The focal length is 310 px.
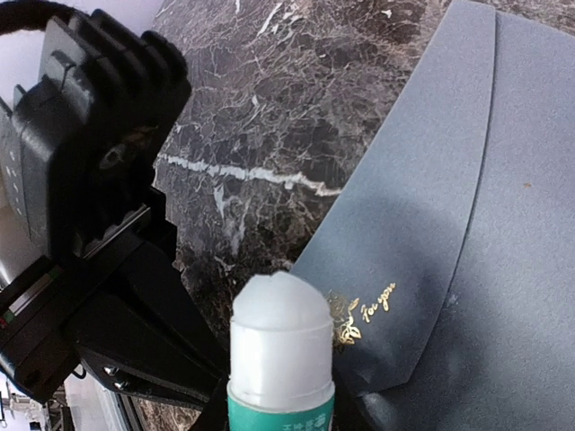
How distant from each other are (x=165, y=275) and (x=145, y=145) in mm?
58

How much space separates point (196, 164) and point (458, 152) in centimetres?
15.4

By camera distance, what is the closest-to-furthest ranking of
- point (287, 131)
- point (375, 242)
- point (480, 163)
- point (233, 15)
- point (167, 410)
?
point (480, 163) < point (375, 242) < point (287, 131) < point (167, 410) < point (233, 15)

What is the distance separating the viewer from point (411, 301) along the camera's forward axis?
7.9 cm

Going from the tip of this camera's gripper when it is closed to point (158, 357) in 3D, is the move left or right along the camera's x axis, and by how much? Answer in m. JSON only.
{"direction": "left", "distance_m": 0.039}

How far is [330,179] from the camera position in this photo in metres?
0.11

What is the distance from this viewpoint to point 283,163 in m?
0.13

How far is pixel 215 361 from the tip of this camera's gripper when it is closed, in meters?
0.02

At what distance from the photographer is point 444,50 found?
83mm

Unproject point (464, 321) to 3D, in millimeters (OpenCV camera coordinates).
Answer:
(48, 27, 67)

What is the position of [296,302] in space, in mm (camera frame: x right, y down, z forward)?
(3, 15, 53)

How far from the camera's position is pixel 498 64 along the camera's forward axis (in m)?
0.07

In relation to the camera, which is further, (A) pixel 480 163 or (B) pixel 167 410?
(B) pixel 167 410

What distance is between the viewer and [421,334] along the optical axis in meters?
0.07

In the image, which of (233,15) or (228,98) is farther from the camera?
(233,15)

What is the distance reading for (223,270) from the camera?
0.490ft

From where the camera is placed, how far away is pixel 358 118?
106 mm

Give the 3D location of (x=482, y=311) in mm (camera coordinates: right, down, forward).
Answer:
(52, 24, 64)

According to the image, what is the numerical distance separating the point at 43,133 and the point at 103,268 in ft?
0.24

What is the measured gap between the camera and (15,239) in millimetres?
75

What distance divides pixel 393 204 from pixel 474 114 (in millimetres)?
37

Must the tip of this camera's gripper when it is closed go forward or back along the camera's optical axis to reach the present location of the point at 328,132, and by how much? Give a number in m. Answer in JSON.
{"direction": "forward", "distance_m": 0.022}

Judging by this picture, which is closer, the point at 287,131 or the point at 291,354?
the point at 291,354

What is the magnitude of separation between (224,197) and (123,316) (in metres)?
0.09

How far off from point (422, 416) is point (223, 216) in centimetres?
12.6

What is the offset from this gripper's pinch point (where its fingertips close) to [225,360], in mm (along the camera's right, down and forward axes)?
(-19, -2, 4)

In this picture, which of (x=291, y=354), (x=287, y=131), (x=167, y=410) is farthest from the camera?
(x=167, y=410)
